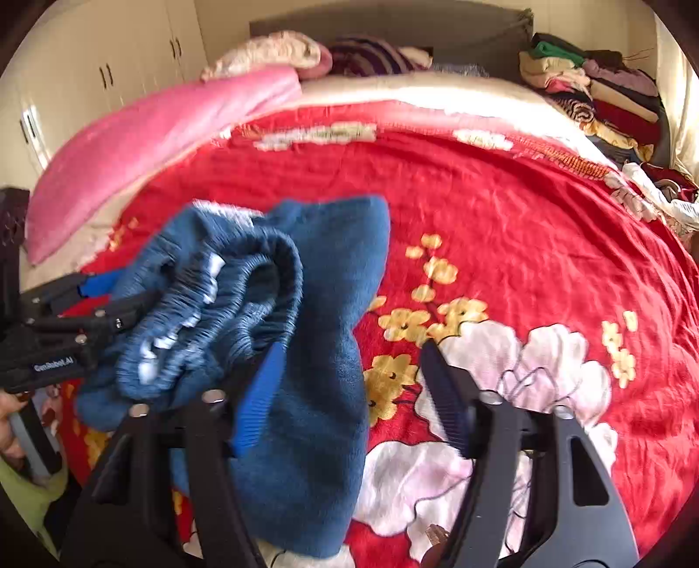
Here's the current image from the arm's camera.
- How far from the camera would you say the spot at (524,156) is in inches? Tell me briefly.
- I'd estimate 11.3 inches.
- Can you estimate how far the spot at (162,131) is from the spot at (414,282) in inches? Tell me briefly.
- About 28.9 inches, straight-line.
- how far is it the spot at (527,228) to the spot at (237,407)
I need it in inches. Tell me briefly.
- It's about 9.9 inches.
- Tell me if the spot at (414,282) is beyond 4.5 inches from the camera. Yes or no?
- yes
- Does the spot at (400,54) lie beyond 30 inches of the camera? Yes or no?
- yes
